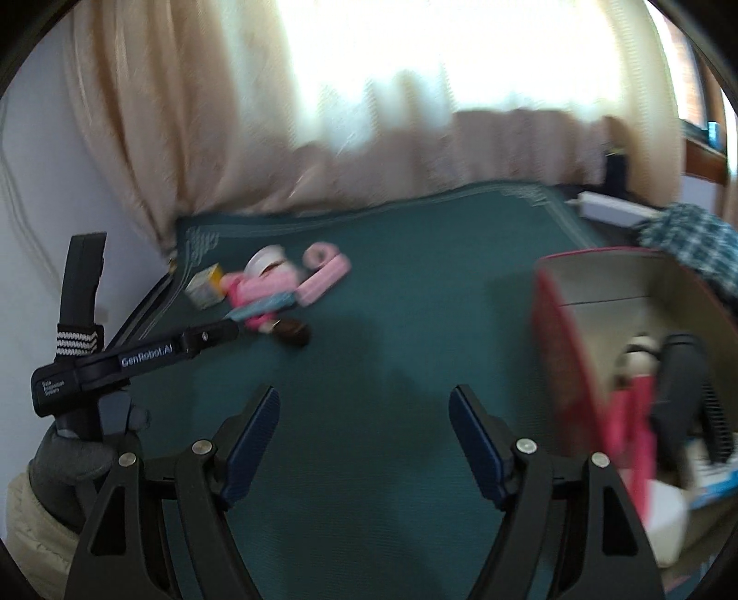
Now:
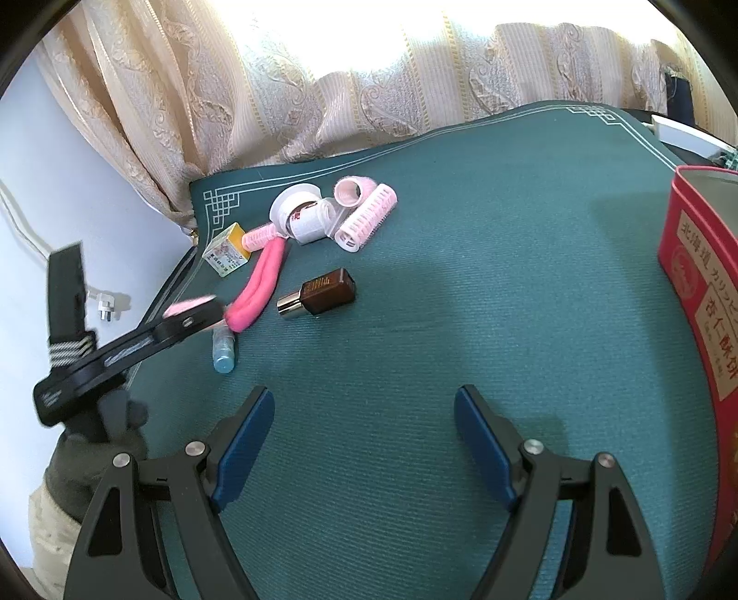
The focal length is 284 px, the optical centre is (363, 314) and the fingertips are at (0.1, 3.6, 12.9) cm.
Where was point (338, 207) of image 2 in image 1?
[302, 270]
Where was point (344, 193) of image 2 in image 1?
[310, 257]
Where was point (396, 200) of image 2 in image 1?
[351, 266]
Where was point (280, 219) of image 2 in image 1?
[256, 273]
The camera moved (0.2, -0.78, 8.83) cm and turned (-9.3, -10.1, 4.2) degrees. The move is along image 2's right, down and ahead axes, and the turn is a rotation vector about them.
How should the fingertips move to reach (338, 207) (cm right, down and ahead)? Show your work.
In image 1: (302, 270)
Lens distortion: too large to triangulate
Depth by eye ≈ 24.8 cm
Right of the camera ≈ -2.3 cm
Down from the camera ≈ -10.0 cm
Offset = (right, down, depth) - fingertips = (-2.3, -10.0, 24.8) - (0.1, 3.6, 12.9) = (-2.4, -13.6, 11.9) cm
Would closing now pinch that exact spot? no
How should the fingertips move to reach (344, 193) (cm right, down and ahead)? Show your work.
In image 1: (310, 257)
Lens distortion: too large to triangulate
Depth by eye ≈ 23.7 cm
Right of the camera ≈ -1.7 cm
Down from the camera ≈ -10.9 cm
Offset = (right, down, depth) - fingertips = (-1.7, -10.9, 23.7) - (0.1, 3.6, 12.9) = (-1.8, -14.5, 10.8) cm
Would closing now pinch that exact spot? no
